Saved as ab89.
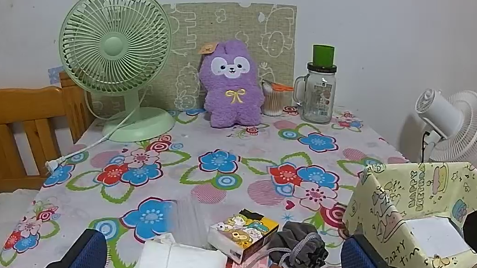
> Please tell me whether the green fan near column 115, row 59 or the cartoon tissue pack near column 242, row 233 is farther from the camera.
the green fan
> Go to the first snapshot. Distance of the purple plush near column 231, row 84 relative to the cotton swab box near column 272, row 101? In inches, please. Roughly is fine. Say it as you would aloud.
five inches
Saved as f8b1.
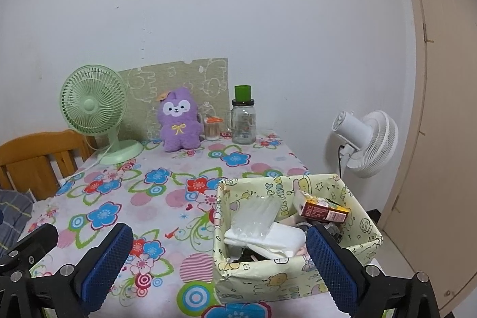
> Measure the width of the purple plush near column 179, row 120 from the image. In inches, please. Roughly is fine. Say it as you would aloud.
five inches
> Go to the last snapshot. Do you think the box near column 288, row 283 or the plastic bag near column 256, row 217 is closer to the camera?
the box
